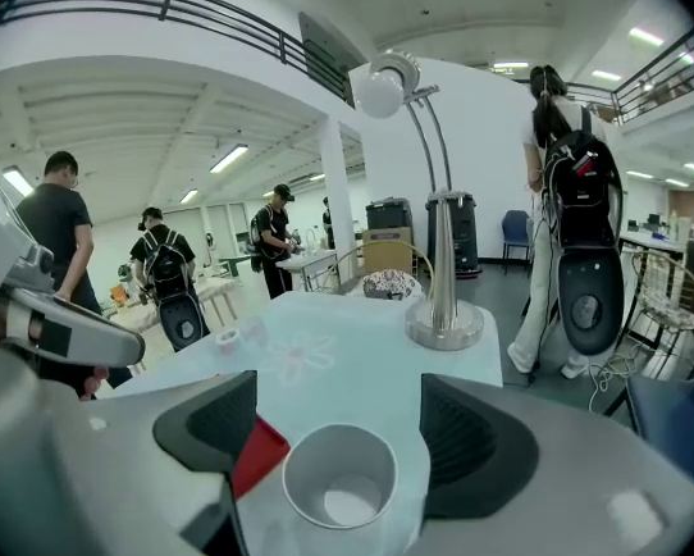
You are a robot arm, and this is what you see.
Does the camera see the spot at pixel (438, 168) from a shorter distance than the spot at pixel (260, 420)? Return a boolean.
false
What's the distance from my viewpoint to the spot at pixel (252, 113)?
It's roughly 200 cm from the lens.
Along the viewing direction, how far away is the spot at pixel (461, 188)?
About 232 cm from the camera.
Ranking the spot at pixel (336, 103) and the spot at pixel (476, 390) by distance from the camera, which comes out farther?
The spot at pixel (336, 103) is further.
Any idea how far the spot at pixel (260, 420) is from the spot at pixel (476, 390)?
About 25 cm apart.
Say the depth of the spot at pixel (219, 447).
Around 5 cm.
